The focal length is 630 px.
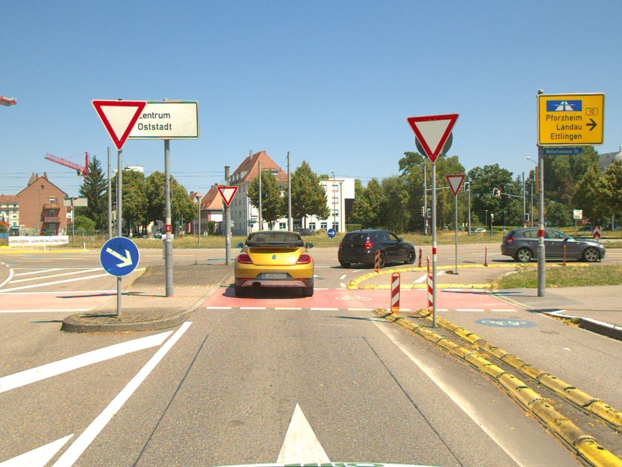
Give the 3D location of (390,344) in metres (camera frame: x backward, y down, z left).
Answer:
(-8.42, 1.42, -1.06)

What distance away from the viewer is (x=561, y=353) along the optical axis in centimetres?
800

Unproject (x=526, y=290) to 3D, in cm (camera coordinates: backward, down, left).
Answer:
(-1572, 135, -536)

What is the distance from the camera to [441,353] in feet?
25.7

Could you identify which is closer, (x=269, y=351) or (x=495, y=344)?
(x=269, y=351)

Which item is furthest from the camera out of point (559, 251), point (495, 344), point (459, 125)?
point (559, 251)

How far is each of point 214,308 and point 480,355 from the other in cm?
594

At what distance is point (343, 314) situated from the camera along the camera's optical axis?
11.4 meters

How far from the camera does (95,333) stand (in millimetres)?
8993

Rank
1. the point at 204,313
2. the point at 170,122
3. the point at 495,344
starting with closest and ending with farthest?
the point at 495,344 → the point at 204,313 → the point at 170,122

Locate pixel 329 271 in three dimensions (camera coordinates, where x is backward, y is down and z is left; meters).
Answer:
(-22.42, 1.30, -0.66)

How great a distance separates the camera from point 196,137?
45.7 feet

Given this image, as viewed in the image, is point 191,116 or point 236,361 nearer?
point 236,361

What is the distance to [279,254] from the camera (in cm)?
1357

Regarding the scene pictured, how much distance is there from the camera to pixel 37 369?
22.7ft

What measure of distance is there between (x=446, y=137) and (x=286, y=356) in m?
4.47

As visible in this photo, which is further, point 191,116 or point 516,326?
point 191,116

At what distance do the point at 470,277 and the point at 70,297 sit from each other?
466 inches

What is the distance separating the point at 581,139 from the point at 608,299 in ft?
11.3

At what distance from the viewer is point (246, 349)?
26.1 ft

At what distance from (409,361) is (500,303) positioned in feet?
21.2

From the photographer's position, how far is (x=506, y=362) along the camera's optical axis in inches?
290

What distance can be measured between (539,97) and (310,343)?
8.56 metres
